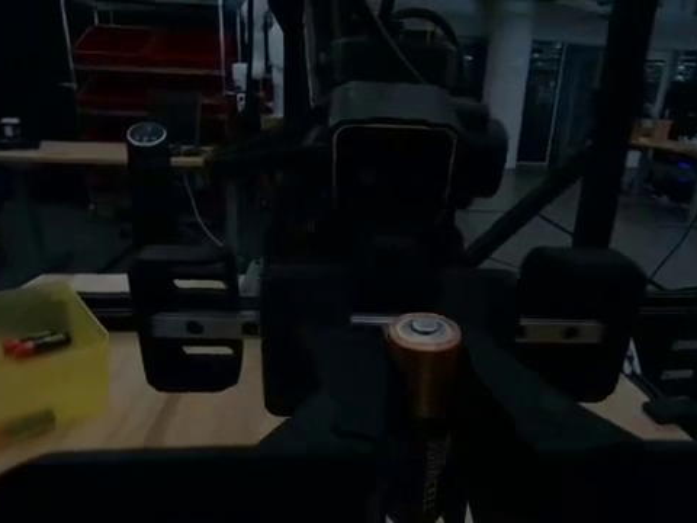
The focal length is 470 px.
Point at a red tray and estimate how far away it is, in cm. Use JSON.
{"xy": [109, 45], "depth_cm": 354.1}
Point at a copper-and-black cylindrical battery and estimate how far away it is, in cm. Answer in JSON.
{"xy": [423, 334], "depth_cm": 9.4}
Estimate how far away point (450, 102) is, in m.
0.17
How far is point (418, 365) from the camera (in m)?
0.09
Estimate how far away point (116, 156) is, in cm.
259.1
